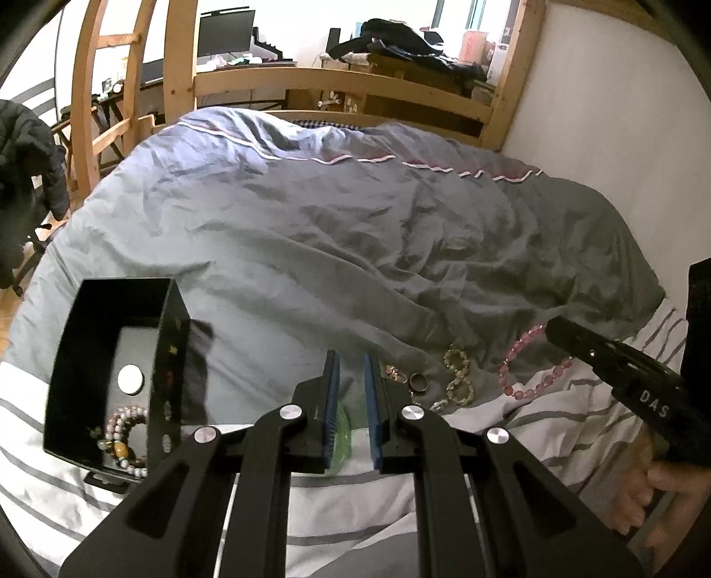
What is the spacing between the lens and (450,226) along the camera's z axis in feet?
1.339

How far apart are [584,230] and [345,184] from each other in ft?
1.774

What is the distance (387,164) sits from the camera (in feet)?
1.628

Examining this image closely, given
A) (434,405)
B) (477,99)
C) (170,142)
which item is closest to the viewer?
(434,405)

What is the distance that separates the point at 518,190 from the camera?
57.2 centimetres

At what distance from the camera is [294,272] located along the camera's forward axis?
0.304m

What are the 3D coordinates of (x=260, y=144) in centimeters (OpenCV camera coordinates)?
(-18.8, -30.5, 47.2)

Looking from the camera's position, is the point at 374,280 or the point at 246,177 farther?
the point at 246,177

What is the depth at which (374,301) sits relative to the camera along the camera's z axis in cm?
29.5

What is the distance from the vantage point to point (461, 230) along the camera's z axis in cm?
40.4

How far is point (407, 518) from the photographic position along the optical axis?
0.161 meters

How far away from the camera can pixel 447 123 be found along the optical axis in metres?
0.833

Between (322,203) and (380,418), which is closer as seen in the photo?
(380,418)

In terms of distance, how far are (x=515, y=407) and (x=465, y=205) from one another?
1.164ft

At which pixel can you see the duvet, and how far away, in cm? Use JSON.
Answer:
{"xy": [333, 231], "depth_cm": 35.1}

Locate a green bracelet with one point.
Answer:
(343, 427)

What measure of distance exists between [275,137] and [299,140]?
2.17 inches

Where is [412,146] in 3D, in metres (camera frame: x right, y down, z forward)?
(0.137, -0.345, 0.556)

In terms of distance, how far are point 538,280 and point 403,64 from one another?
0.797 meters
